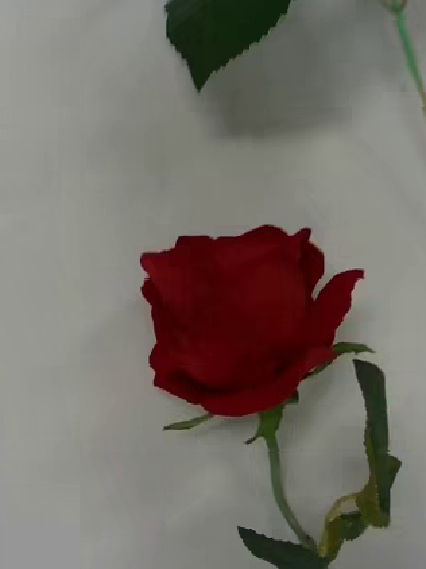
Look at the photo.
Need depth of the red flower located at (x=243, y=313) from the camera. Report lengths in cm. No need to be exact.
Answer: 19
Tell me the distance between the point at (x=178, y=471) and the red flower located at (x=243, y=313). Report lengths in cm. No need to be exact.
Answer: 9
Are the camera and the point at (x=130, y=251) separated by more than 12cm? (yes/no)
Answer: Yes
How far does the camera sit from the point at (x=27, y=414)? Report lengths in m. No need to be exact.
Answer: 0.23
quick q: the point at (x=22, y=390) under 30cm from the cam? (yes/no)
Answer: Yes
